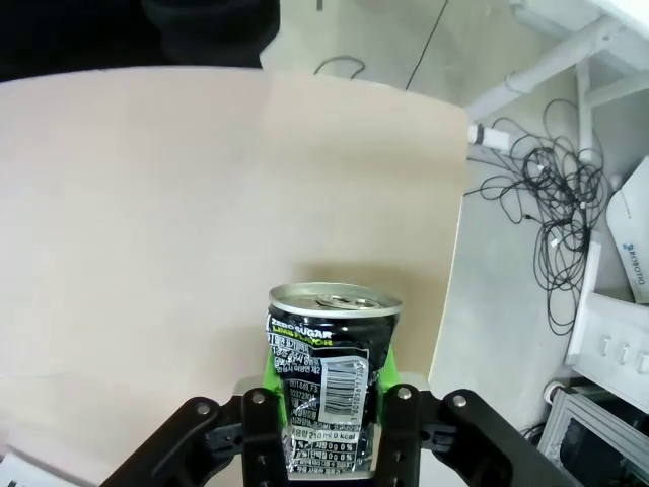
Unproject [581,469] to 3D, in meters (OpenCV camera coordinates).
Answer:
(0.902, 0.763, 0.874)

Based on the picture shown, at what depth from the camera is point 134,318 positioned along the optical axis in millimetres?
182

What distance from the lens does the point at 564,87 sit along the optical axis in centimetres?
101.3

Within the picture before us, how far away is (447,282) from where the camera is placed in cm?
18.6

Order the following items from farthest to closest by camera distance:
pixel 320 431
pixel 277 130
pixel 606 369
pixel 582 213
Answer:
pixel 582 213, pixel 606 369, pixel 277 130, pixel 320 431

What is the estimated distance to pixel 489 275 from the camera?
1.049m

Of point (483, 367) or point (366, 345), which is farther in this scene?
point (483, 367)

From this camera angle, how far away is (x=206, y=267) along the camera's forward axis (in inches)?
7.13

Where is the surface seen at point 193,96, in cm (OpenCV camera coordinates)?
(-6.9, -8.2, 17.2)

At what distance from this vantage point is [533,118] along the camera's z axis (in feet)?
3.345

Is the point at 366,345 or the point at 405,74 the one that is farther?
the point at 405,74

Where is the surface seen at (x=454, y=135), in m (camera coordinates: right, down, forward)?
(0.070, -0.062, 0.180)

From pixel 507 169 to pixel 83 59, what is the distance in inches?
44.53

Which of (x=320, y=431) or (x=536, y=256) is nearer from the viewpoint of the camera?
(x=320, y=431)

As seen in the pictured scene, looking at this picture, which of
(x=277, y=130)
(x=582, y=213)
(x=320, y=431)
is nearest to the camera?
(x=320, y=431)

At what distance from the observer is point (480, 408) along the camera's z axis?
0.303 ft

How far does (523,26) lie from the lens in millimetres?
1005

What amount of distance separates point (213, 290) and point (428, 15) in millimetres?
1220

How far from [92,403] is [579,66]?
1.572 meters

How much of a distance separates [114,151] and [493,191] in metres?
1.078

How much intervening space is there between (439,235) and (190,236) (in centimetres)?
13.0

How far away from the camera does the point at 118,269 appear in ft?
0.589

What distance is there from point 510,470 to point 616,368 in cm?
122.8
